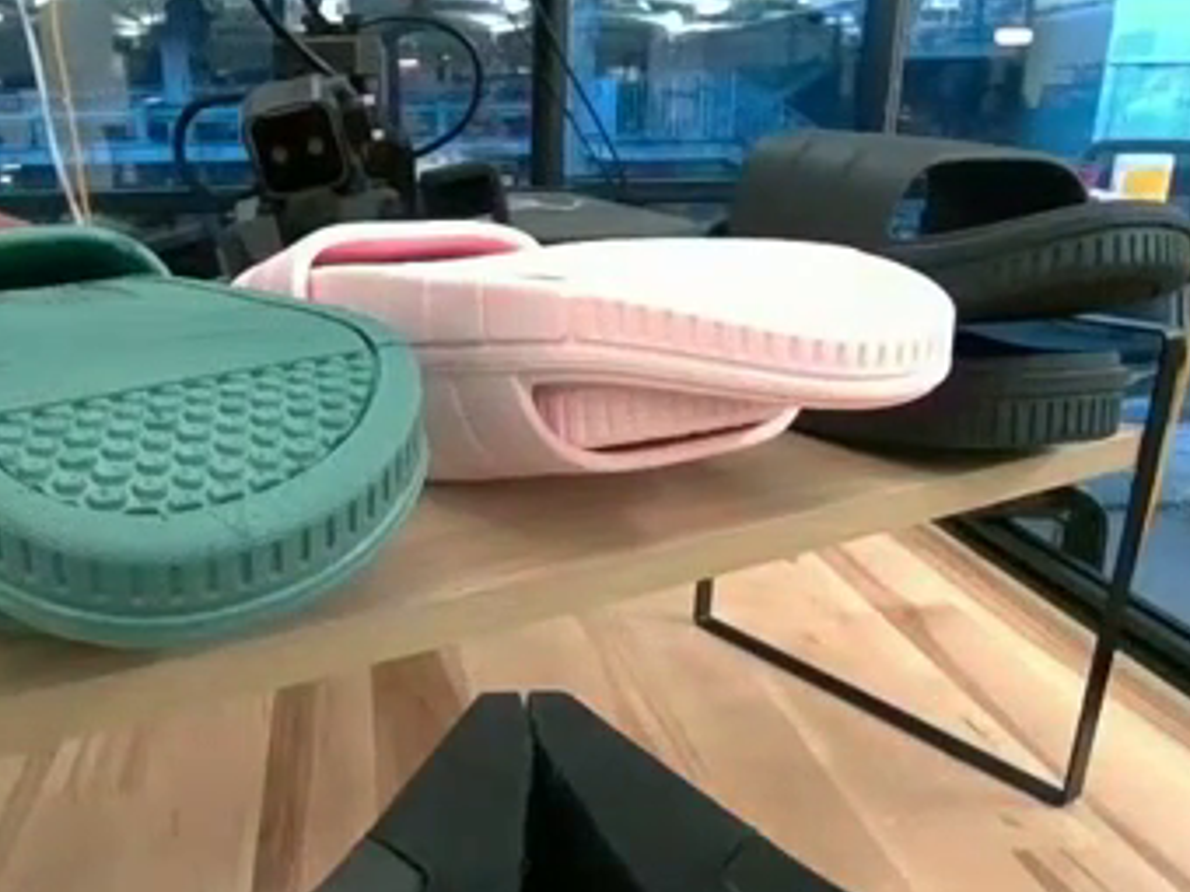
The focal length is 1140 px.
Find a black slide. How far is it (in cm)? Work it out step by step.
Location: (1009, 229)
Edge pixels: (737, 195), (1187, 265)
Apparent size = √((1187 - 737)² + (265 - 195)²) = 455 px
True size ≈ 12.8 cm
Distance = focal length · true size / apparent size = 1140 · 12.8 / 455 = 32.1 cm
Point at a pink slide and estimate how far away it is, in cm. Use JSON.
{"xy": [628, 355], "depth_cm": 26.3}
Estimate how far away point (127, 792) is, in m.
0.443
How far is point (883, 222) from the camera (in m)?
0.318
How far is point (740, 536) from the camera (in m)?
0.287
